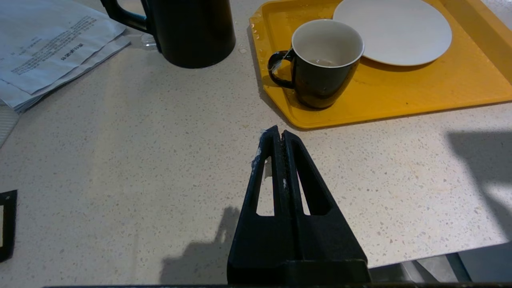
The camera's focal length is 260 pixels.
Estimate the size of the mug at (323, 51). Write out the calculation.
Physical span ≈ 10.6 cm
Opposite edges: (294, 89), (345, 24)
Apparent span = √((345 - 294)² + (89 - 24)²) = 83 px
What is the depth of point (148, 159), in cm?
35.5
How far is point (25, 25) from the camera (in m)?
0.48
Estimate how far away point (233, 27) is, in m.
0.45
